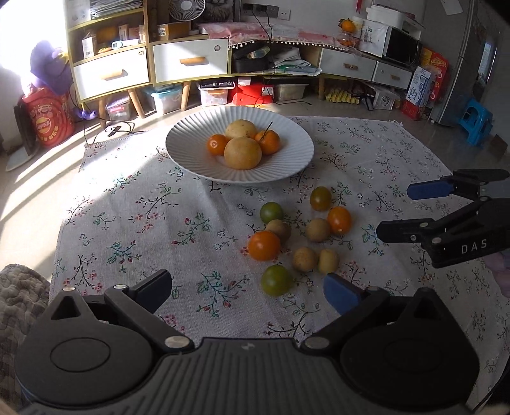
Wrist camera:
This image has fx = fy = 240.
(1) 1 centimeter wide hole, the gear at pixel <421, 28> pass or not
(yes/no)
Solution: This image doesn't seem to have a gear in it.
(2) the green fruit at pixel <276, 280>, width
(in centimetres)
Solution: 2.8 centimeters
